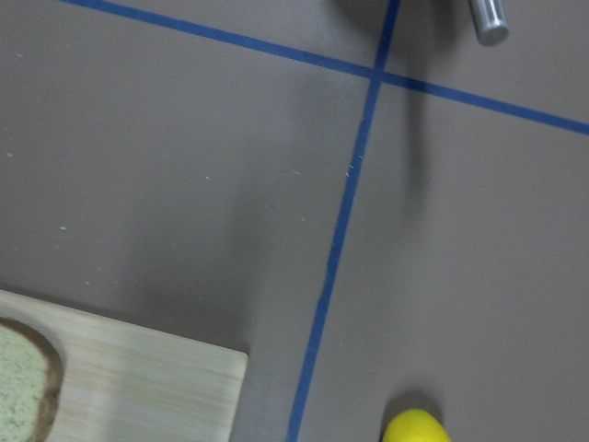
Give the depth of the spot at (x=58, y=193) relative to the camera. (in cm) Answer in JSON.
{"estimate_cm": 37.1}

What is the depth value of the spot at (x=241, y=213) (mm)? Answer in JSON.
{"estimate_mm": 370}

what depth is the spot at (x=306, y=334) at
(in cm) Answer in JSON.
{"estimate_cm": 36.0}

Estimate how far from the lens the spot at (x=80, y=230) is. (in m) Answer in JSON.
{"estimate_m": 0.368}

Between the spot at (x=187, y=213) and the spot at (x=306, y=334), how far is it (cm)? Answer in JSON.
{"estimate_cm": 14.6}

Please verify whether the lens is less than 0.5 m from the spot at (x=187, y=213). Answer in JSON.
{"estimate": true}

